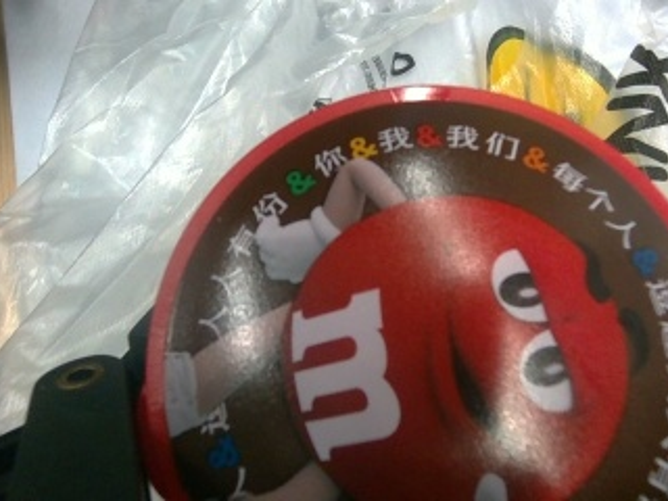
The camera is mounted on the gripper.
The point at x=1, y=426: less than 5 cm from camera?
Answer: no
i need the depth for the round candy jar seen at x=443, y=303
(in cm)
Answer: about 4.3 cm
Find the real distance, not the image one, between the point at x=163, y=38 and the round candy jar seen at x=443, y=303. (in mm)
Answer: about 200 mm
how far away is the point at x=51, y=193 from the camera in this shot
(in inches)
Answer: about 6.6 in
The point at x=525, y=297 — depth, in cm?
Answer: about 4.3 cm
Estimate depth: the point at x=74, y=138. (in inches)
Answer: about 7.2 in
